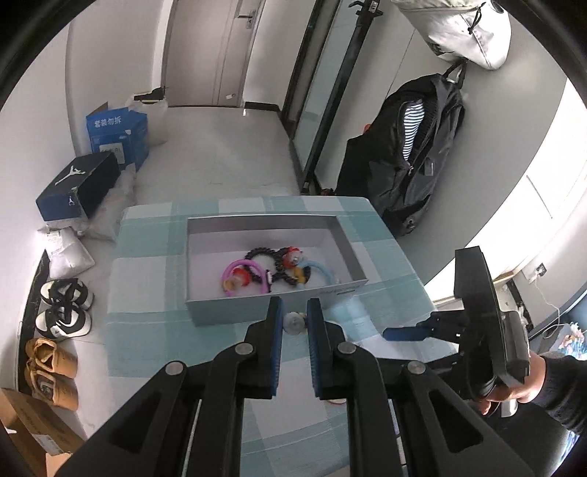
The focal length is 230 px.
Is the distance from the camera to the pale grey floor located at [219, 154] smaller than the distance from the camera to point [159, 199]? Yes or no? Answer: no
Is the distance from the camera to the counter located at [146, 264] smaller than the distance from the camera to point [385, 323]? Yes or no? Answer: yes
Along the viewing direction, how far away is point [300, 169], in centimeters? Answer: 118.4 centimeters
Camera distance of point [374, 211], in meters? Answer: 0.421 meters
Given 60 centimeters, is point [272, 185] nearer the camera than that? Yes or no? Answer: no
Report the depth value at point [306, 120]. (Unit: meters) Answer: 1.154 meters
